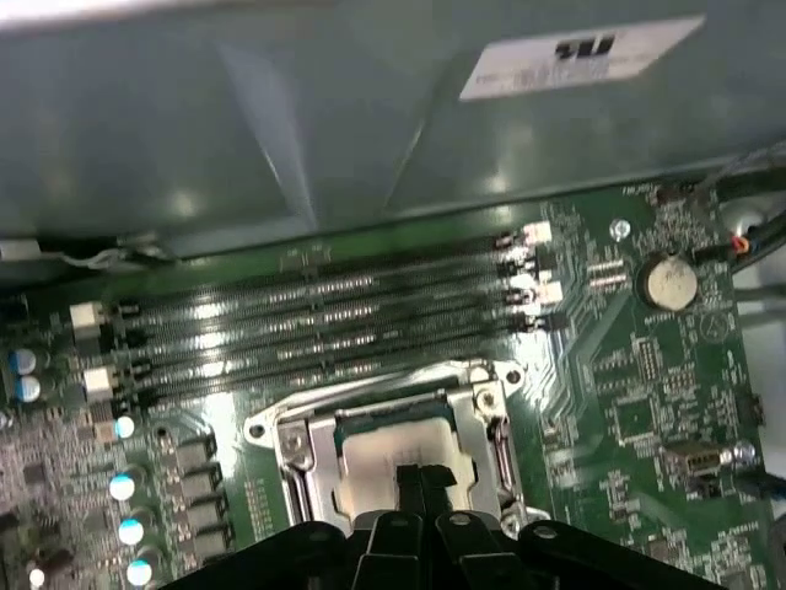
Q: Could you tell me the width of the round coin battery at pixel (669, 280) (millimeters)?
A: 23 mm
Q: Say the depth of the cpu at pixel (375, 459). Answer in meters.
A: 0.17 m
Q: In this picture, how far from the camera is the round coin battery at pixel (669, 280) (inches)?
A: 7 in
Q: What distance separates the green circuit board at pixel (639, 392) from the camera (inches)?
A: 7 in
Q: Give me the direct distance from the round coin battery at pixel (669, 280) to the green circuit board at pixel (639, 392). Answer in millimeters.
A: 44 mm
